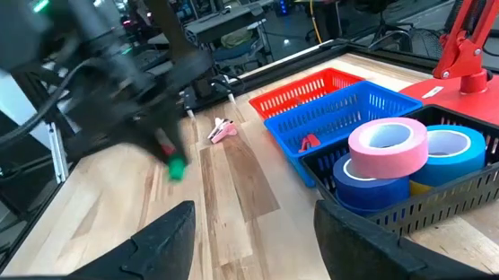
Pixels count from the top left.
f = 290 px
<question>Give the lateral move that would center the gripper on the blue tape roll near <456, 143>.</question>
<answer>For the blue tape roll near <456, 143>: 18.6 centimetres to the right.</answer>
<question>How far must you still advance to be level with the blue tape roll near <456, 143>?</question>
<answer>About 14.8 centimetres.</answer>
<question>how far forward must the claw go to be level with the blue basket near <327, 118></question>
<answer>Around 31.0 centimetres to go.</answer>
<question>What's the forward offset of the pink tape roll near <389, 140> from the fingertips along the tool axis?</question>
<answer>Roughly 15.1 centimetres.</answer>
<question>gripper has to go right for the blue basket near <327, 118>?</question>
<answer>Yes.</answer>
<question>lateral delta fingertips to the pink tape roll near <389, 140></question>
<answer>Something like 12.8 centimetres to the right.</answer>
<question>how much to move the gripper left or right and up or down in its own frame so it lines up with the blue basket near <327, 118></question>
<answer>Aligning the claw with the blue basket near <327, 118> in the end effector's frame takes 12.2 centimetres to the right and 3.2 centimetres down.</answer>
